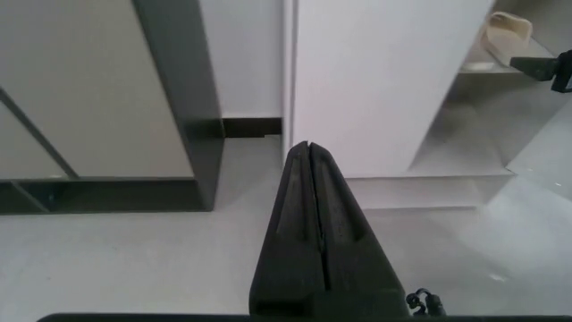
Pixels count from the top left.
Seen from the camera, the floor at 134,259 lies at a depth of 62.7 cm.
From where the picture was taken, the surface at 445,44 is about 39.8 cm away.
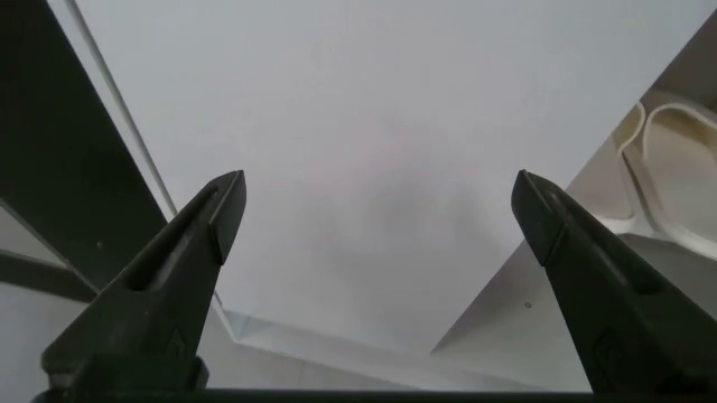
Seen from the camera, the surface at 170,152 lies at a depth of 34.8 cm.
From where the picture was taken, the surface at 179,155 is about 34.8 cm away.
